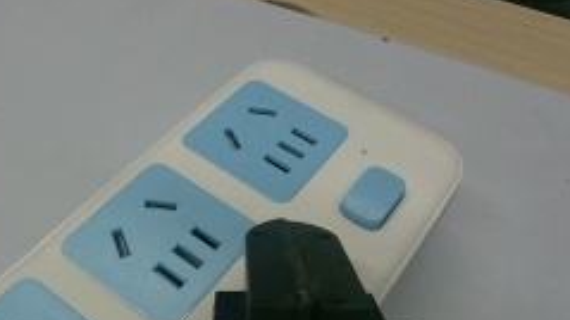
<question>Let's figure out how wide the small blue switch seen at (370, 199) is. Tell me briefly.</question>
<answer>roughly 1.1 centimeters</answer>
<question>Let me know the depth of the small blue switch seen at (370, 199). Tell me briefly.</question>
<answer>It's roughly 12.8 centimeters from the lens.</answer>
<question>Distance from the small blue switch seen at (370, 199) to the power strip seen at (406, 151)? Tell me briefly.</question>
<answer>It comes to 2.2 centimeters.</answer>
